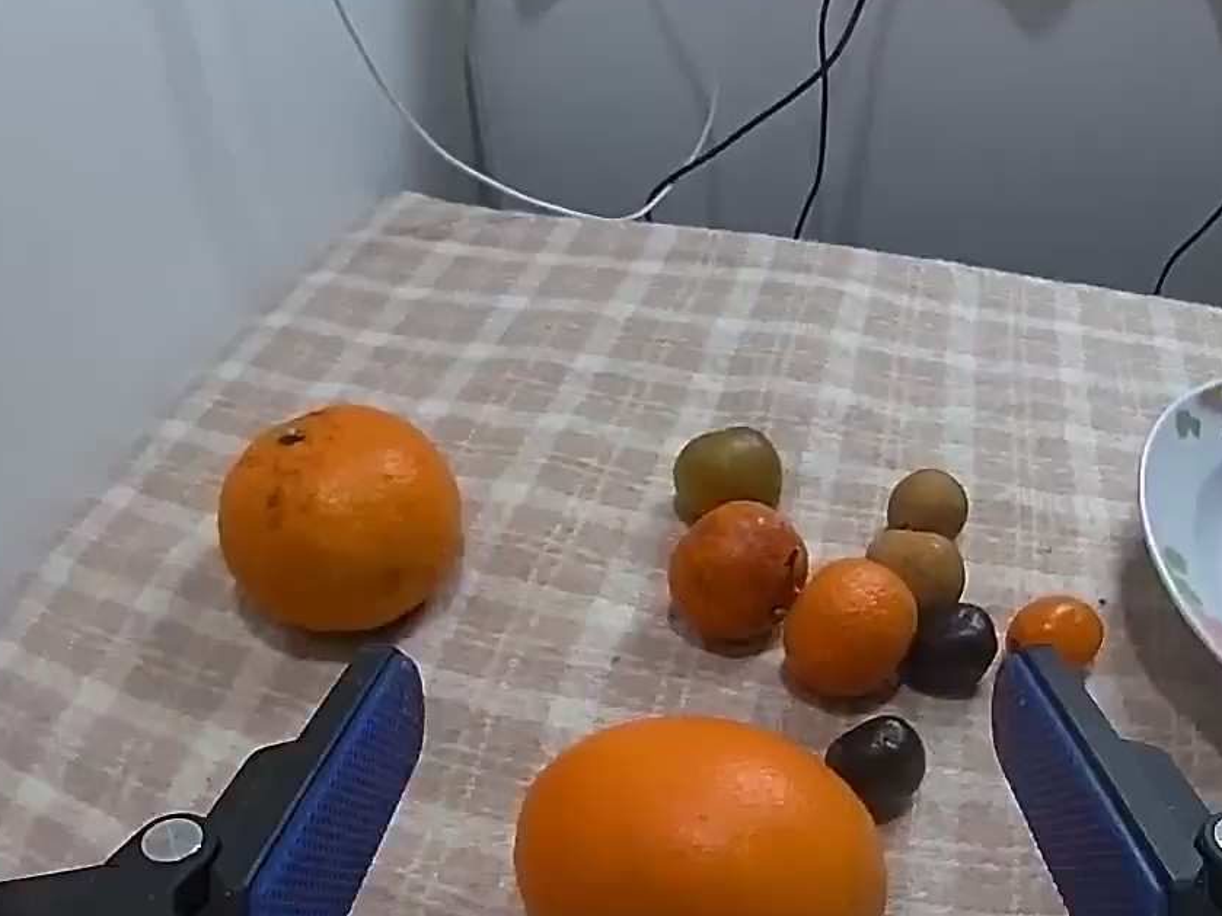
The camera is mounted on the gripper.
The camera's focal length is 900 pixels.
Does the large round orange @ (696,865) fall short of being as close to the camera as the rounder orange @ (851,629)? No.
Moving straight at a fixed speed, which of the large round orange @ (696,865) or the rounder orange @ (851,629) would take the camera fewer seconds to touch? The large round orange.
Scanning the photo bottom row first and moving up, which gets encountered earlier, the large round orange @ (696,865) or the rounder orange @ (851,629)? The large round orange.
